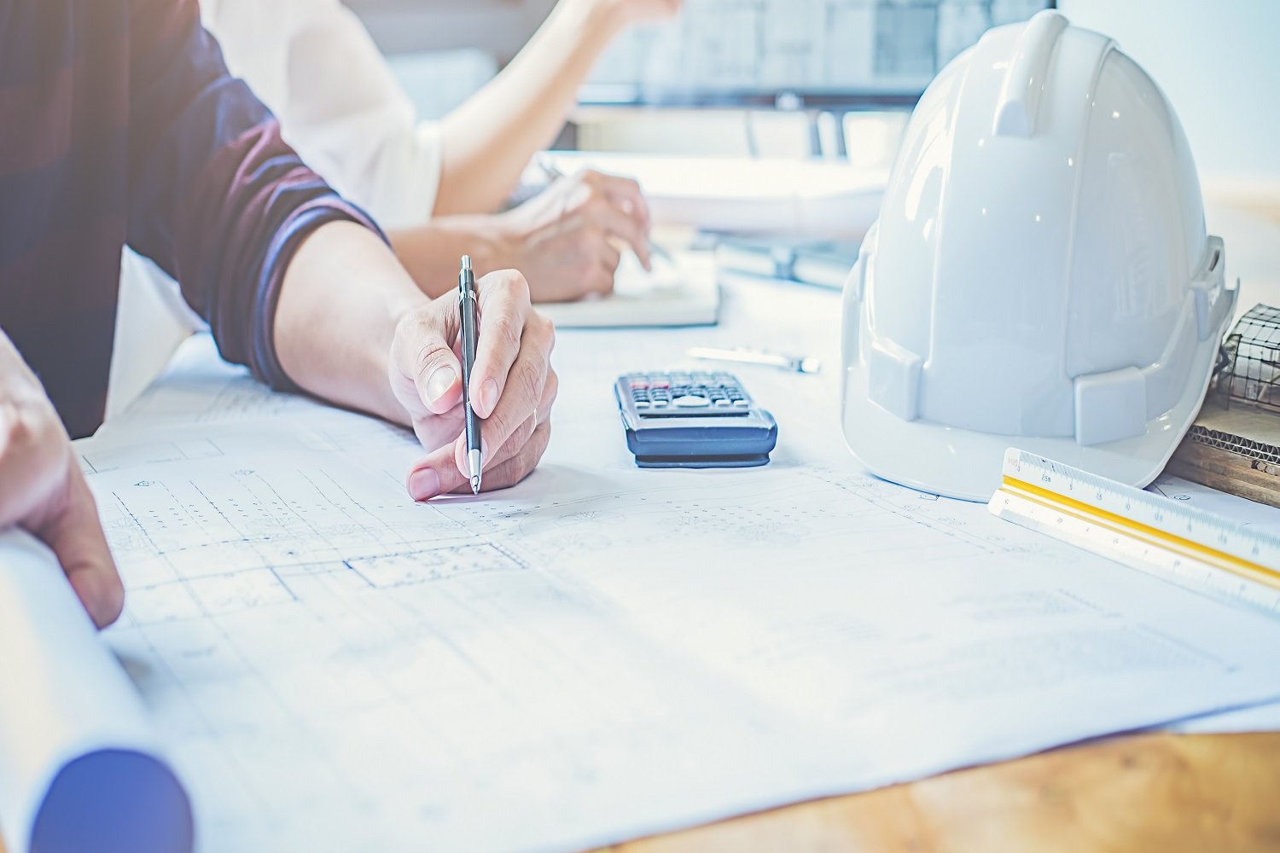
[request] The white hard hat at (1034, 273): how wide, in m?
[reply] 0.193m
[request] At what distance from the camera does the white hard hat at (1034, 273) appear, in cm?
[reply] 90.3cm
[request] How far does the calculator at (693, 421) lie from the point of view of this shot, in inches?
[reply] 38.4in
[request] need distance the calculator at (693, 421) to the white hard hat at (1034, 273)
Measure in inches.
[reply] 8.0in
